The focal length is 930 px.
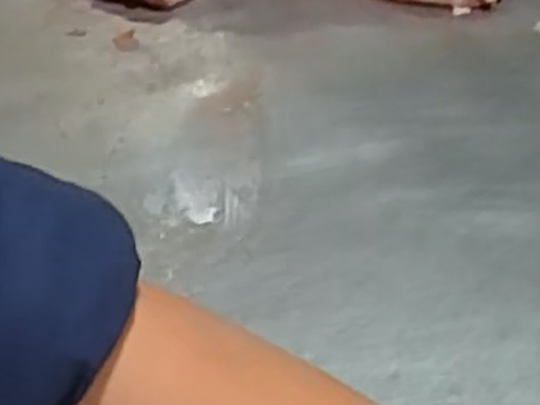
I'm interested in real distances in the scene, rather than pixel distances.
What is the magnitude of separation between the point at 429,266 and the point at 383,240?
0.04 m

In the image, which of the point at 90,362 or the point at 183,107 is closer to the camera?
the point at 90,362

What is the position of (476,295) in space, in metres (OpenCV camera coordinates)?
(0.150, 0.068, 0.675)

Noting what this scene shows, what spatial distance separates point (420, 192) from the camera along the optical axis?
0.78m

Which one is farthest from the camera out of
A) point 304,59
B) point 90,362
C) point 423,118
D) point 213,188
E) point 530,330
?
point 304,59

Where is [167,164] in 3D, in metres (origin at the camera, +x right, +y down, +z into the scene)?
(-0.091, -0.034, 0.822)

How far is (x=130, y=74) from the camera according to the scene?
951mm

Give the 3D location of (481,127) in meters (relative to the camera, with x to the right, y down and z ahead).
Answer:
(0.194, -0.069, 0.851)

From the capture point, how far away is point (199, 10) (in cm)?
107.6

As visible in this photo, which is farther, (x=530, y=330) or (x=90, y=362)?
(x=530, y=330)

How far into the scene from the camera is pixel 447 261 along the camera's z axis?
0.71 m

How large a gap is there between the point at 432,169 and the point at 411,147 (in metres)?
0.04

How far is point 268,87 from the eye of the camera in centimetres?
91.9

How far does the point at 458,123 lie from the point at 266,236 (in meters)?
0.24

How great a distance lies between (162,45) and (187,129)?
0.17 m

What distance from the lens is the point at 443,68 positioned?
0.94m

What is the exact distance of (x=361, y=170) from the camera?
0.80 meters

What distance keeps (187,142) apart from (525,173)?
300 millimetres

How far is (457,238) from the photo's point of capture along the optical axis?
2.383 ft

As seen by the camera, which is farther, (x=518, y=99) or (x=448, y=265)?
(x=518, y=99)

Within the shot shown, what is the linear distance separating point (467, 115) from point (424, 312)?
0.876ft

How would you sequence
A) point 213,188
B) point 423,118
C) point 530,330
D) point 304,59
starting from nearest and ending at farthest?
point 530,330
point 213,188
point 423,118
point 304,59

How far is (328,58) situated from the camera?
960mm
